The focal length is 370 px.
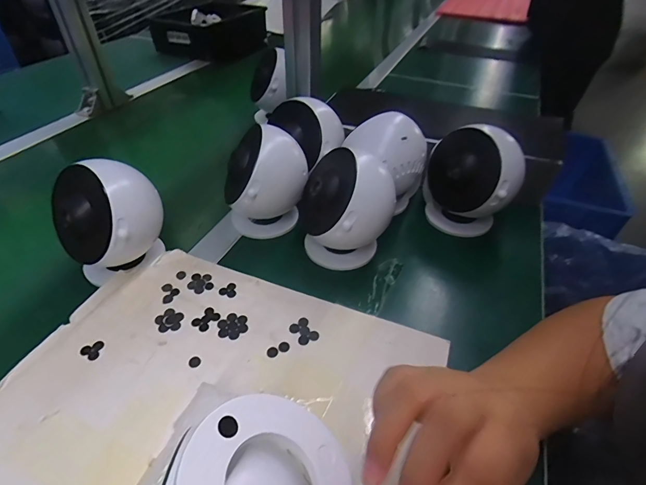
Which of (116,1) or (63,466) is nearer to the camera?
(63,466)

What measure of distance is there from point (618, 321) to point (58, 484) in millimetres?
428

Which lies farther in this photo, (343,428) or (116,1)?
(116,1)

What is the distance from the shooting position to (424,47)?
1056 millimetres

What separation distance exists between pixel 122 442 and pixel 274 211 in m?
0.264

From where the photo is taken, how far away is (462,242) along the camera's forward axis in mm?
470

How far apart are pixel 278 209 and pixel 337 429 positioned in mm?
244

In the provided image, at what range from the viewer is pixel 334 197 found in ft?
1.254

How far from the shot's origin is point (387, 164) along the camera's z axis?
0.432m

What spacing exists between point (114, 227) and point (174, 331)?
11.3cm

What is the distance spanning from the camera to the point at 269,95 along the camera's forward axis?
2.142ft

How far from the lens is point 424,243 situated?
47.6 centimetres

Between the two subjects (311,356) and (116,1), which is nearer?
(311,356)

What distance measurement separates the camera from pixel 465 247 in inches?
18.31

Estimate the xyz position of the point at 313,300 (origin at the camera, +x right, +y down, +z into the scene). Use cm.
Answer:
(-1.0, 6.1, 39.3)

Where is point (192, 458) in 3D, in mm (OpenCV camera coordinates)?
(-55, 92, 159)

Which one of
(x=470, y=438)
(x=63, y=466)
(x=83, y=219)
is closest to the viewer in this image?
(x=470, y=438)

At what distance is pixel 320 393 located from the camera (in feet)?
1.048

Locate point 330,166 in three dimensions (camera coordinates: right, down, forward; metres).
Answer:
(0.008, -0.080, 0.399)

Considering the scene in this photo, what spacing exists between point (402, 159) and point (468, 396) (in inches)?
12.20

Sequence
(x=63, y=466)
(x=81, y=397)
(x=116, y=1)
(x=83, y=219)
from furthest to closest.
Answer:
1. (x=116, y=1)
2. (x=83, y=219)
3. (x=81, y=397)
4. (x=63, y=466)

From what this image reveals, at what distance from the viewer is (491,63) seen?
1.077 m

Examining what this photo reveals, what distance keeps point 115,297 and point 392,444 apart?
1.061 feet
